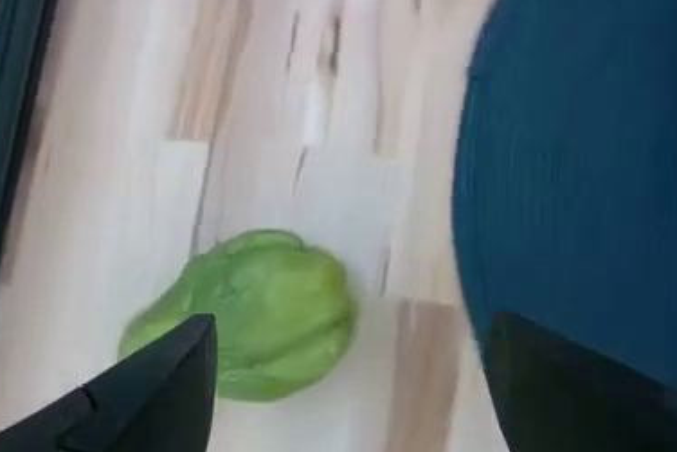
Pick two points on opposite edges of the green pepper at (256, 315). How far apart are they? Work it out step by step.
Physical size ≈ 7.4 cm
Opposite edges: (173, 283), (346, 350)
Apparent size = √((346 − 173)² + (350 − 283)²) = 186 px
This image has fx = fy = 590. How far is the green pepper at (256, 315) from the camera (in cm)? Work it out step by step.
Depth = focal length × physical size / apparent size = 590 × 7.4 / 186 = 23.5 cm
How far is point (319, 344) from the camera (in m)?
0.218
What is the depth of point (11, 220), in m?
0.293
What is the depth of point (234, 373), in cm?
22.1
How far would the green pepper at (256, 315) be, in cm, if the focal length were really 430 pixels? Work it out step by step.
Depth = focal length × physical size / apparent size = 430 × 7.4 / 186 = 17.1 cm
